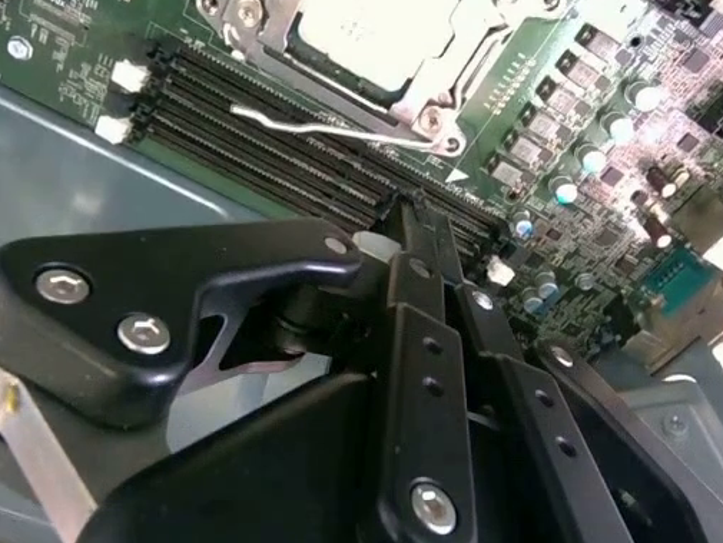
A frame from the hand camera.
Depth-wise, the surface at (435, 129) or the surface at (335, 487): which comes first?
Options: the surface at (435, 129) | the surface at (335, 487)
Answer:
the surface at (335, 487)
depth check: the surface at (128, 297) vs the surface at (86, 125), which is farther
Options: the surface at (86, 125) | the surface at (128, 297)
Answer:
the surface at (86, 125)
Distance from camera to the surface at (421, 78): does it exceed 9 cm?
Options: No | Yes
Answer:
Yes
